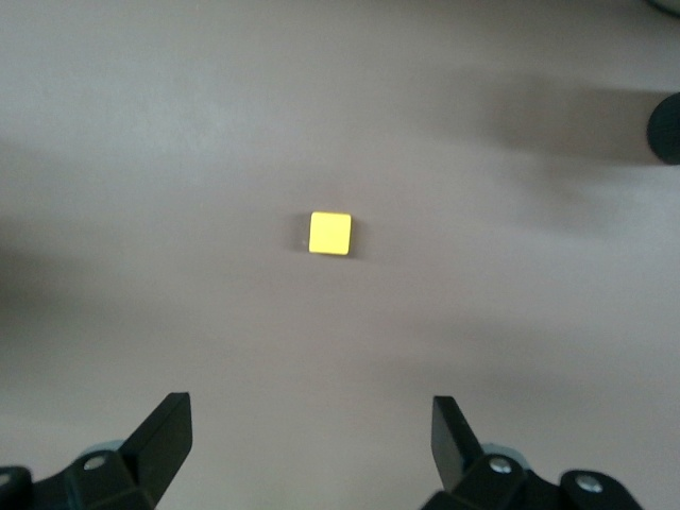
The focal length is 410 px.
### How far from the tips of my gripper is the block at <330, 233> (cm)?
About 36.9 cm.

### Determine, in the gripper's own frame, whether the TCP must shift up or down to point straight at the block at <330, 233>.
Up.

